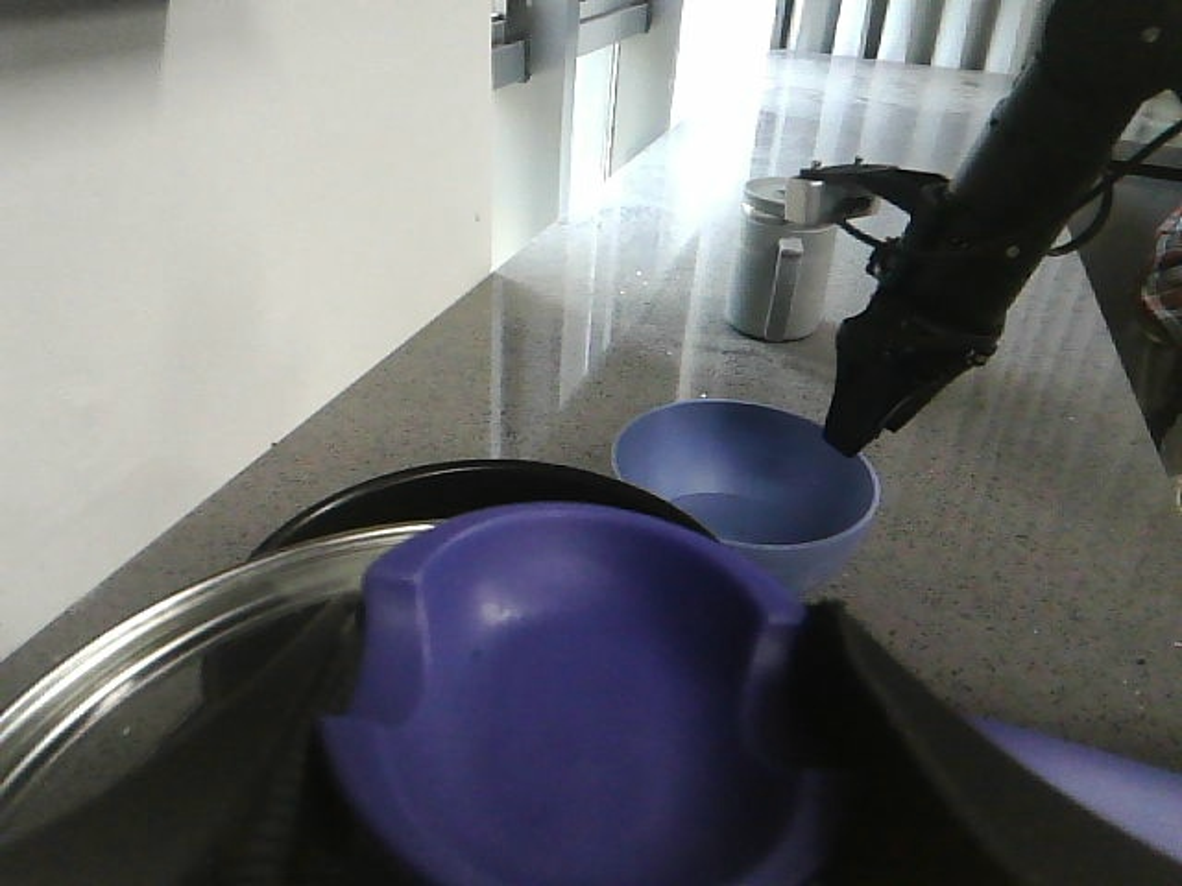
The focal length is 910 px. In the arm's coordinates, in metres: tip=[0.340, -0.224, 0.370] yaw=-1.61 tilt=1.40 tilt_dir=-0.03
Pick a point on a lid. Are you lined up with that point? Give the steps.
Lid: pixel (144, 748)
Spot straight below the gripper: (589, 671)
Error right in the image ≈ -0.038 m
Error up in the image ≈ -0.032 m
Image right, in the arm's axes = (cos(yaw), sin(yaw)) = (cos(-1.61), sin(-1.61)) = (-0.039, -0.999)
Image up, in the arm's axes = (-sin(yaw), cos(yaw)) = (0.999, -0.039)
Move = error right × image right + error up × image up = -0.038 × (-0.039, -0.999) + (-0.032) × (0.999, -0.039) = (-0.030, 0.039) m
Target = tip + move = (0.340, -0.224) + (-0.030, 0.039) = (0.310, -0.185) m
Distance to move = √((-0.030)² + 0.039²) = 0.049 m
Lined up (within 0.02 m)? 0.049 ≥ 0.02, so no
